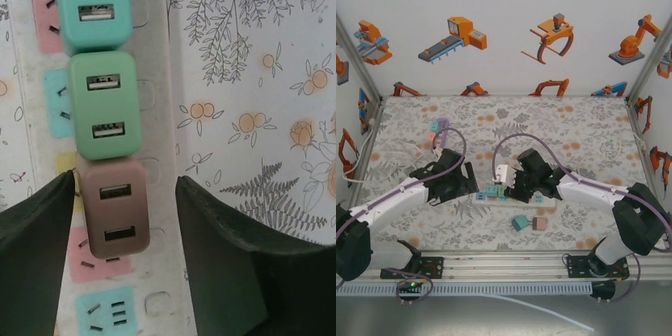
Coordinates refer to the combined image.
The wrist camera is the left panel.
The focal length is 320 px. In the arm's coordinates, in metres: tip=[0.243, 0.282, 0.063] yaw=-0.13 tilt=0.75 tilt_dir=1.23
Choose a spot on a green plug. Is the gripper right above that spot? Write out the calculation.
Green plug: at (103, 106)
Spot straight below the gripper: (124, 181)
Gap right in the image ≈ -0.012 m
Gap up in the image ≈ 0.037 m
Image right, in the arm's axes = (cos(yaw), sin(yaw)) = (cos(-0.13), sin(-0.13)) = (0.992, -0.130)
Image up, in the arm's axes = (-sin(yaw), cos(yaw)) = (0.130, 0.992)
Move = gap right · image right + gap up · image up = -0.012 · (0.992, -0.130) + 0.037 · (0.130, 0.992) = (-0.007, 0.038) m
New position = tip + move = (0.243, 0.282) + (-0.007, 0.038) = (0.236, 0.320) m
Distance to move = √((-0.007)² + 0.038²) = 0.039 m
Lined up (within 0.02 m)? 0.039 ≥ 0.02, so no
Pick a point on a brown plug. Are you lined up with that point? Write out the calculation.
Brown plug: at (117, 210)
Spot straight below the gripper: (124, 181)
Gap right in the image ≈ -0.006 m
Gap up in the image ≈ -0.005 m
Image right, in the arm's axes = (cos(yaw), sin(yaw)) = (cos(-0.13), sin(-0.13)) = (0.992, -0.130)
Image up, in the arm's axes = (-sin(yaw), cos(yaw)) = (0.130, 0.992)
Move = gap right · image right + gap up · image up = -0.006 · (0.992, -0.130) + (-0.005) · (0.130, 0.992) = (-0.007, -0.004) m
New position = tip + move = (0.243, 0.282) + (-0.007, -0.004) = (0.236, 0.278) m
Distance to move = √((-0.007)² + (-0.004)²) = 0.008 m
Lined up (within 0.02 m)? 0.008 < 0.02, so yes
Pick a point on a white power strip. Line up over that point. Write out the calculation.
White power strip: at (157, 45)
Spot straight below the gripper: (124, 181)
Gap right in the image ≈ 0.021 m
Gap up in the image ≈ 0.066 m
Image right, in the arm's axes = (cos(yaw), sin(yaw)) = (cos(-0.13), sin(-0.13)) = (0.992, -0.130)
Image up, in the arm's axes = (-sin(yaw), cos(yaw)) = (0.130, 0.992)
Move = gap right · image right + gap up · image up = 0.021 · (0.992, -0.130) + 0.066 · (0.130, 0.992) = (0.029, 0.063) m
New position = tip + move = (0.243, 0.282) + (0.029, 0.063) = (0.272, 0.345) m
Distance to move = √(0.029² + 0.063²) = 0.069 m
Lined up already (within 0.02 m)? 0.069 ≥ 0.02, so no
